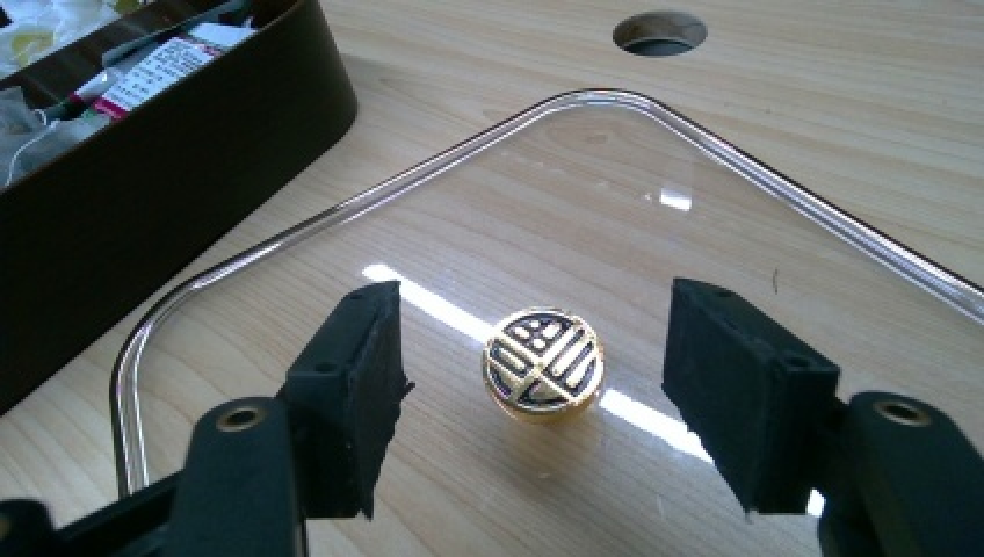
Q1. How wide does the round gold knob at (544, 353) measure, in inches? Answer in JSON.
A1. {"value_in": 1.2}

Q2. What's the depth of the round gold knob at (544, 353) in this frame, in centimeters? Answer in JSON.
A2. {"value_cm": 13.5}

